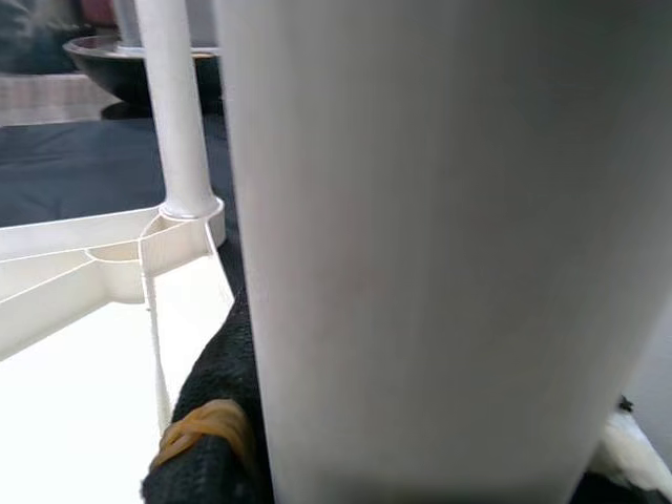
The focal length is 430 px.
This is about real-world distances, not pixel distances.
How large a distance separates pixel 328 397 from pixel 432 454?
0.02 m

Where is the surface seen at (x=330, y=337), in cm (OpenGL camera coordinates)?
(-0.1, -1.2, -5.7)

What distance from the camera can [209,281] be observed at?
0.30 m

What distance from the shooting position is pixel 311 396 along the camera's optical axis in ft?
0.20

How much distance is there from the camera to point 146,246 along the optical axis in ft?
1.00

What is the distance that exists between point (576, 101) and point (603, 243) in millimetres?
16

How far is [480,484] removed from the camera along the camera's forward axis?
6.5 centimetres

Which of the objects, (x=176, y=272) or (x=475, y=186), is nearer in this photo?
(x=475, y=186)

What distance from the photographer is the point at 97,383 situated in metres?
0.24

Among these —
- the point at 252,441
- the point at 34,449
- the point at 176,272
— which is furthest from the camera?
the point at 176,272

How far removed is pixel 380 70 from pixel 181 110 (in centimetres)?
30.3

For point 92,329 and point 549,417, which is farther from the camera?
point 92,329

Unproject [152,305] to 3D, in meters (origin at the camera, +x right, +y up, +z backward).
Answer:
(-0.116, -0.037, -0.272)

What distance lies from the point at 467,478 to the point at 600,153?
4.9cm

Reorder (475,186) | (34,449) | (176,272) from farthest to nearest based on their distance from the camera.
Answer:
1. (176,272)
2. (34,449)
3. (475,186)

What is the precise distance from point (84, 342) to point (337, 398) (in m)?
0.26

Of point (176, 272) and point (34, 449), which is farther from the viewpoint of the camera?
point (176, 272)

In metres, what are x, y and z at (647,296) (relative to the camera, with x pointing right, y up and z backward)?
(0.040, -0.006, -0.054)

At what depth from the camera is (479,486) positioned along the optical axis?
6.6 cm

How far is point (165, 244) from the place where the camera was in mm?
312

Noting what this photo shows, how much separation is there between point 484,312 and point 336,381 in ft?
0.07

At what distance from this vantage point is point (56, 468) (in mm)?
194

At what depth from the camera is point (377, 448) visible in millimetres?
63
